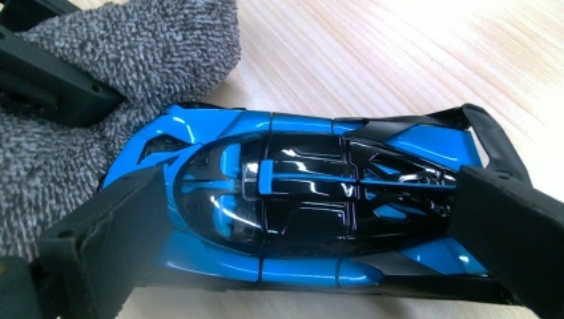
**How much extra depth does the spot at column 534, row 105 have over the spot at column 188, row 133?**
1.8 inches

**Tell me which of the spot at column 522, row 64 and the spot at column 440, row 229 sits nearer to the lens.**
the spot at column 440, row 229

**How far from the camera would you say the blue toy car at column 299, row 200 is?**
3.5 inches

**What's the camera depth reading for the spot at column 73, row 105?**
3.9 inches

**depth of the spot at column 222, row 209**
3.7 inches

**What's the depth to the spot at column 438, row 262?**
3.4 inches

